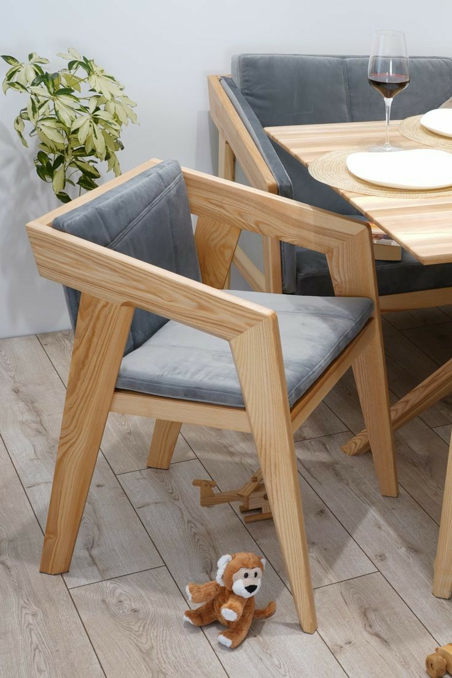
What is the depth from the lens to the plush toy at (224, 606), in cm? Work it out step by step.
Opposite edges: (190, 624), (263, 558)
Actual size across the line of sight: about 19.1 cm
Size in the image = sqrt((263 - 190)^2 + (624 - 558)^2) = 98 px
Focal length: about 1700 px
Depth = focal length * actual size / size in the image = 1700 * 19.1 / 98 = 331.3 cm
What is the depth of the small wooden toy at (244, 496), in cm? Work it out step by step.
Opposite edges: (200, 504), (267, 494)
Actual size across the line of sight: about 14.3 cm
Size in the image = sqrt((267 - 200)^2 + (504 - 494)^2) = 68 px
Depth = focal length * actual size / size in the image = 1700 * 14.3 / 68 = 357.5 cm
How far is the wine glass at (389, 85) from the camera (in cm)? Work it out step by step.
Opposite edges: (388, 30), (388, 151)
Actual size across the line of sight: about 24.0 cm
Size in the image = 151 - 30 = 121 px
Depth = focal length * actual size / size in the image = 1700 * 24.0 / 121 = 337.2 cm
